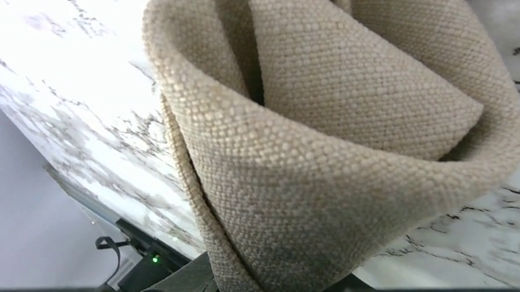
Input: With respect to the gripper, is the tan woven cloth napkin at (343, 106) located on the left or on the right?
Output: right
